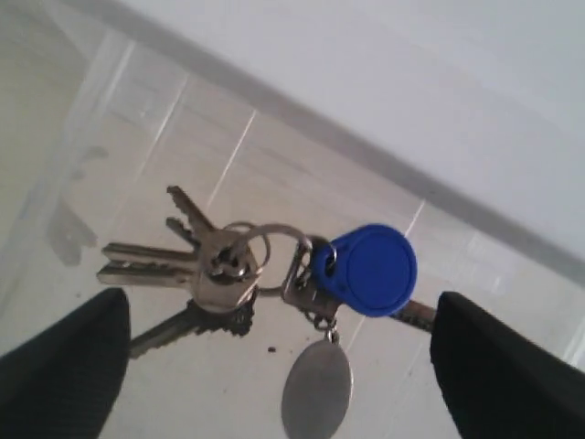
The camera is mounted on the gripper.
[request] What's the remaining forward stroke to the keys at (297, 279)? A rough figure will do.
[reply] About 3 cm
